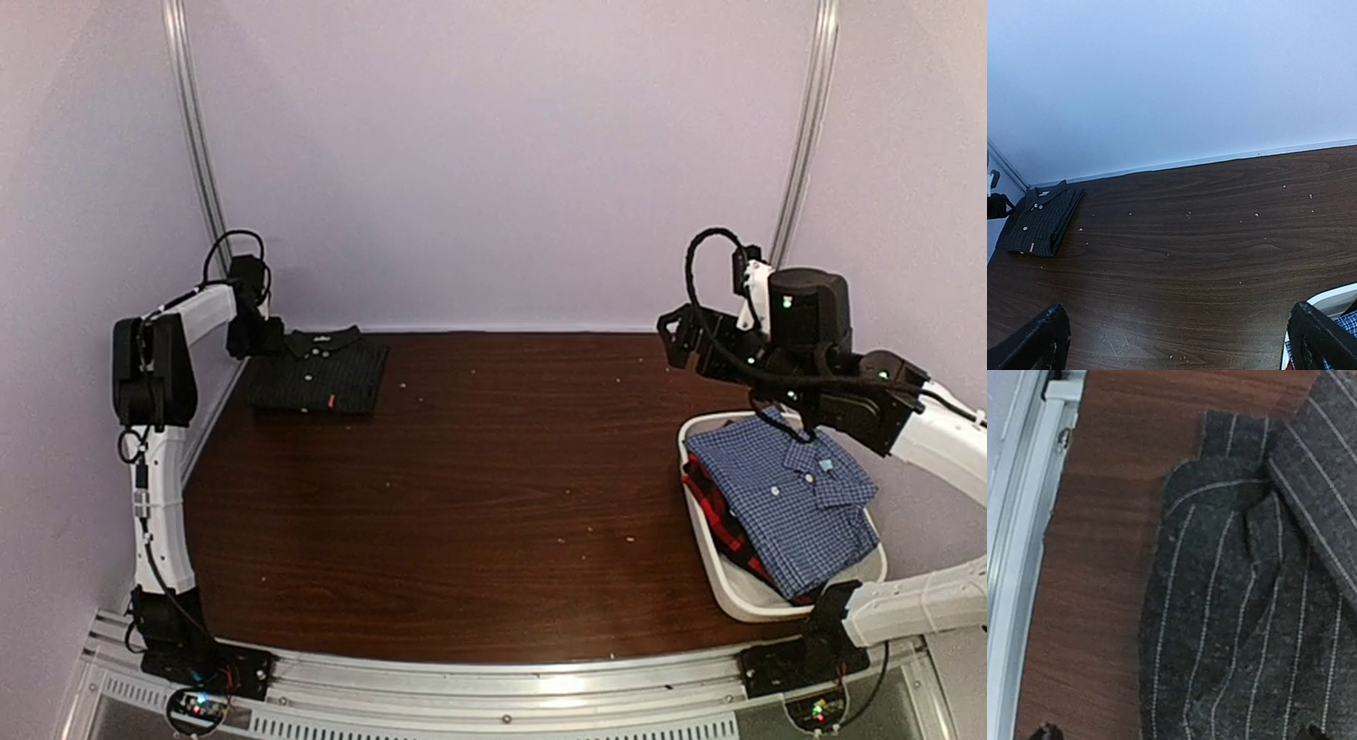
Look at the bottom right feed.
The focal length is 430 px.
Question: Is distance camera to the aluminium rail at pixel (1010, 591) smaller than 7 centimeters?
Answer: nope

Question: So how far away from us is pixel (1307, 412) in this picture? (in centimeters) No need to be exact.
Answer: 13 centimeters

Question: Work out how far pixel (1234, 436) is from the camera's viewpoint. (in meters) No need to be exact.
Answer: 0.15 meters

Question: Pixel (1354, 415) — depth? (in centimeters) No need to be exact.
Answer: 12 centimeters

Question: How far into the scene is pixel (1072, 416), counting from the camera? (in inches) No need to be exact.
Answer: 7 inches

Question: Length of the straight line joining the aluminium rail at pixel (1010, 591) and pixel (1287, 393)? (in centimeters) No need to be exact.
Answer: 14 centimeters

